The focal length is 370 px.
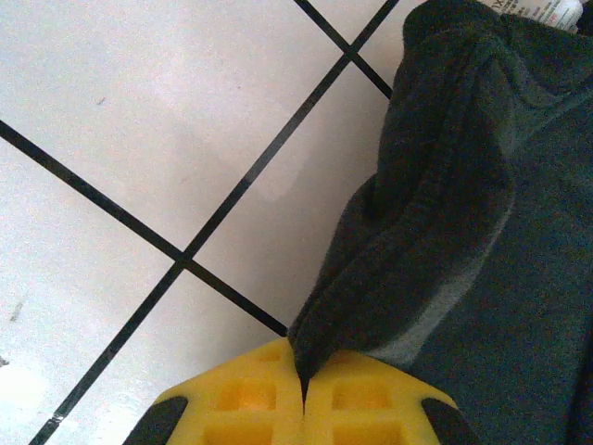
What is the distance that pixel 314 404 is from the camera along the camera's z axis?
0.202ft

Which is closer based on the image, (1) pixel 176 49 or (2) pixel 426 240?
(2) pixel 426 240

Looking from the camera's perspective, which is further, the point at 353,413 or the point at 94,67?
the point at 94,67

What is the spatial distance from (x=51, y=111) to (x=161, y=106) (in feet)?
0.11

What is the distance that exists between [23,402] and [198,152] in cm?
9.9

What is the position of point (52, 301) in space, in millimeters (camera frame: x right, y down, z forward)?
(-78, 25, 117)

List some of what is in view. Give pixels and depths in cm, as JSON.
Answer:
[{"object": "dark cloth", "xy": [445, 213], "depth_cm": 7.9}]

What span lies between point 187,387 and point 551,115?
16.1 cm

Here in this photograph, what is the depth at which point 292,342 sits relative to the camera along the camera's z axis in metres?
0.08

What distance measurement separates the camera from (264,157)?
0.13 metres

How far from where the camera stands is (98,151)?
0.388 feet

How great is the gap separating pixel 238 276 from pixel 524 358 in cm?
13.4

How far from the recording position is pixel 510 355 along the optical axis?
0.529ft

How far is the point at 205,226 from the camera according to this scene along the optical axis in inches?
5.08

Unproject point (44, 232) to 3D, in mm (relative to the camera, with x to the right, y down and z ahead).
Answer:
(-80, 2, 115)

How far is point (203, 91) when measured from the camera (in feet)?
0.41

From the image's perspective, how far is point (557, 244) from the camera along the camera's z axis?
0.532 feet
